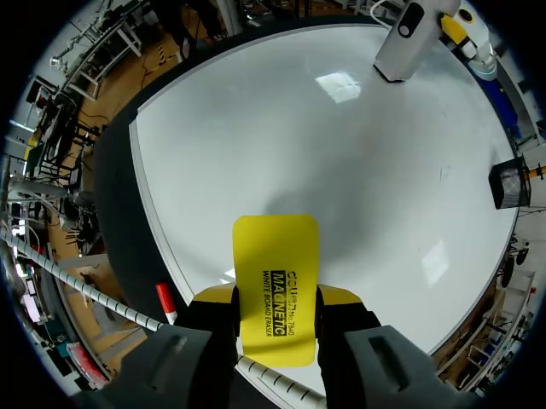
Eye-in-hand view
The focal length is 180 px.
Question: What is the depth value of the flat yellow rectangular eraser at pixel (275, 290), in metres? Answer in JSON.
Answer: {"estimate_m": 0.090}

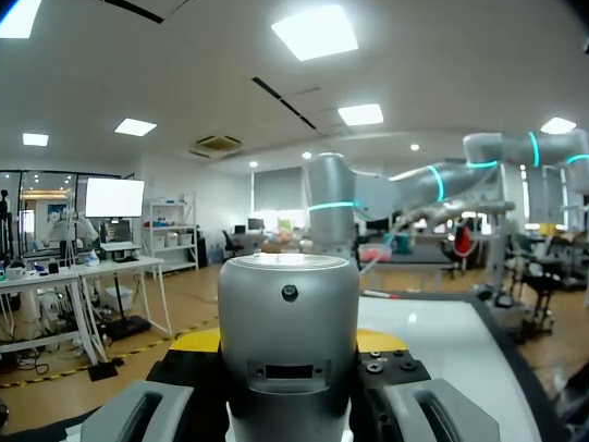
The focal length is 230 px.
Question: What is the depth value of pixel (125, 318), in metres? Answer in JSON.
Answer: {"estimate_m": 1.780}

